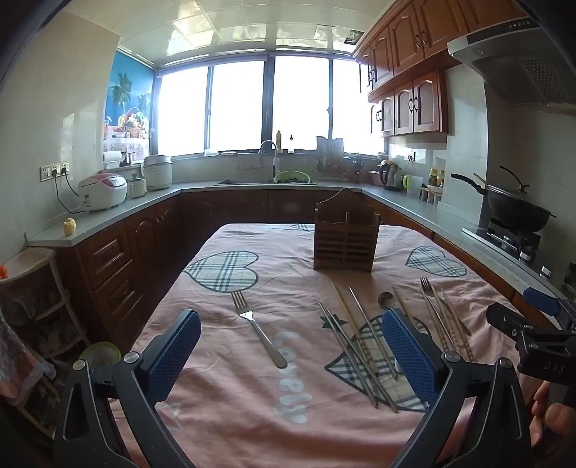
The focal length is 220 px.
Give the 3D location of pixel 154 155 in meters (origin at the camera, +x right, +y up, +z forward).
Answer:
(-1.135, 0.753, 1.477)

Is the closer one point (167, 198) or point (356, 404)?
point (356, 404)

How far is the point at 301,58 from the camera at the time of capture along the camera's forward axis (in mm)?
1768

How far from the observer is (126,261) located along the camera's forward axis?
3.072ft

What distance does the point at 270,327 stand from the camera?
13.01 inches

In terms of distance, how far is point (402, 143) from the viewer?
1837 mm

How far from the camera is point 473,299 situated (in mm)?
351

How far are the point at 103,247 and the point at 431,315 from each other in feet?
3.933

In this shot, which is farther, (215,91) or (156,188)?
(215,91)

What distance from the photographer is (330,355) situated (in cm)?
28.1

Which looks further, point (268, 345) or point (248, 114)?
point (248, 114)

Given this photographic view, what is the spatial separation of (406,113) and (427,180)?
563 mm

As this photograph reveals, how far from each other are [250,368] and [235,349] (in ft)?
0.138

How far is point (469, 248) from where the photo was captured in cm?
54.1

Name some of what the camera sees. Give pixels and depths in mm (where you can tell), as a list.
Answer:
- white rice cooker (103,191)
- lone stainless steel fork (257,328): 327 mm

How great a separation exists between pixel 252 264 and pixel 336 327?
26.7cm

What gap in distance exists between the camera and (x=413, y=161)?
1673 mm

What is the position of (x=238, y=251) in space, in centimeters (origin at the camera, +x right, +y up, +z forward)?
(-14.3, -1.5, 59.3)
